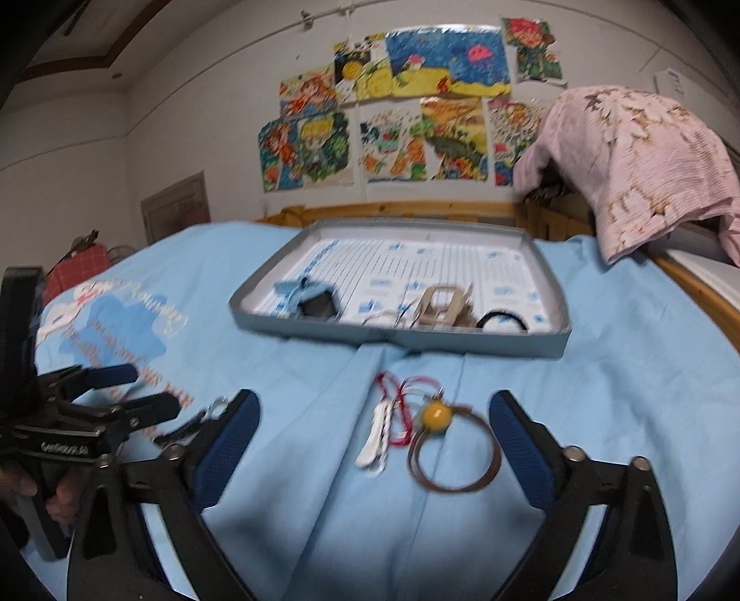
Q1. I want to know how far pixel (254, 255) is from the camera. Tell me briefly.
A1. About 424 mm.

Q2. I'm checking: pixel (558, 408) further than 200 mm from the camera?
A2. No

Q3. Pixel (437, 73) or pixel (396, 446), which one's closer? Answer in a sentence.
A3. The closer one is pixel (396, 446).

